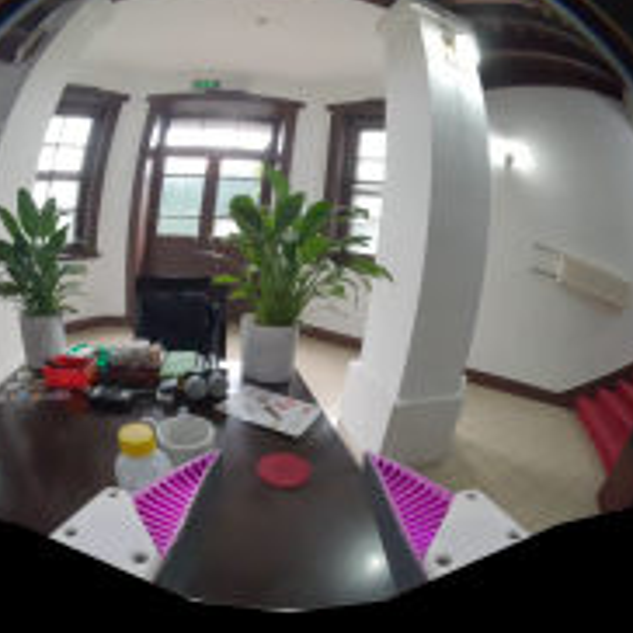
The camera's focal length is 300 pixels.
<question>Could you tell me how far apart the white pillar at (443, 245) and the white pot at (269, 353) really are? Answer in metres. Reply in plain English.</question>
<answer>About 0.9 metres apart.</answer>
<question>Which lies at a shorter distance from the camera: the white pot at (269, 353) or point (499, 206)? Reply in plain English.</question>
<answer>The white pot at (269, 353) is in front.</answer>
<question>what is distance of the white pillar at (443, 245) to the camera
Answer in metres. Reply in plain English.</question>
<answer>The depth is 1.3 metres.</answer>
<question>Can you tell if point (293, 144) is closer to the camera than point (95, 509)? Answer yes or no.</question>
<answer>No</answer>
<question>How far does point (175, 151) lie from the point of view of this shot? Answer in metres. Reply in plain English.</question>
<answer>I'd estimate 3.1 metres.</answer>
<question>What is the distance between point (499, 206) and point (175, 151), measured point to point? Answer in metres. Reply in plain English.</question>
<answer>Straight line: 3.8 metres.</answer>
